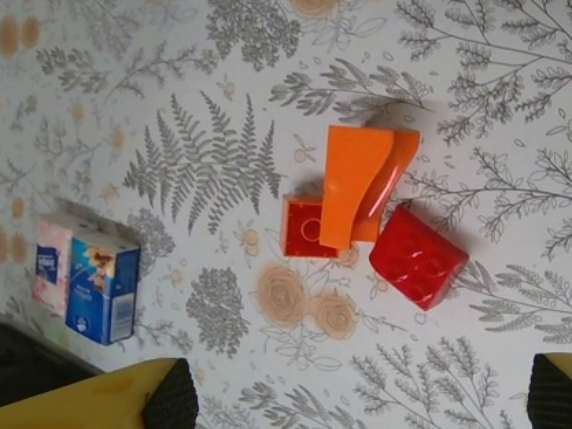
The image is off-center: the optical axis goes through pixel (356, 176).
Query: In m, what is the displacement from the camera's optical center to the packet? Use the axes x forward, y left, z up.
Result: (0.402, 0.203, -0.075)
